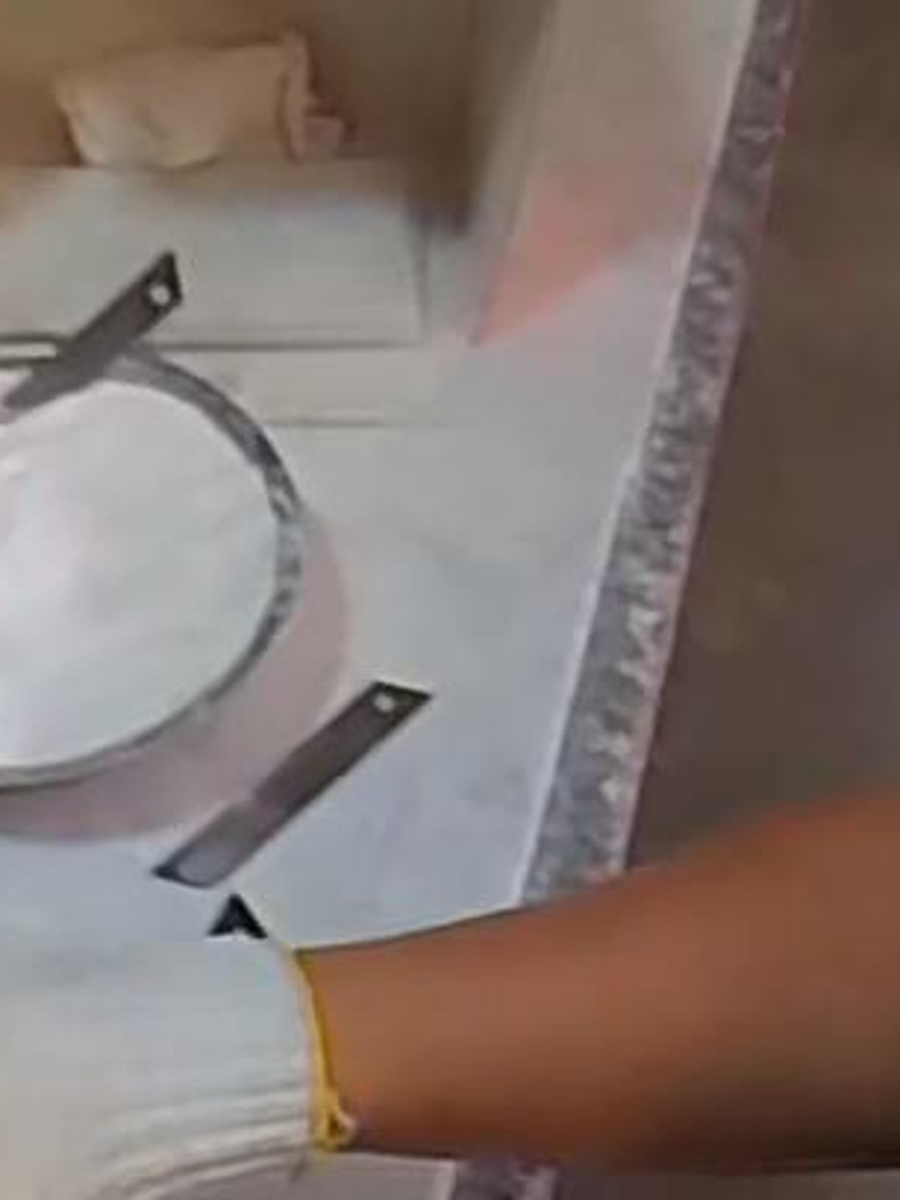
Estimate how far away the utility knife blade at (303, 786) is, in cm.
61.7
